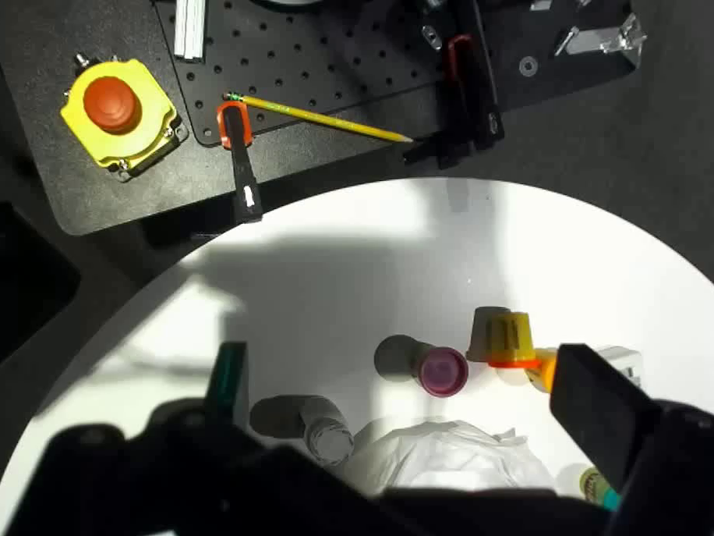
Is the red cap located at (110, 98) more than 90 mm in width?
No.
How much distance separates the camera from the red cap located at (110, 98)? Give it in mm. A rough figure will do.
490
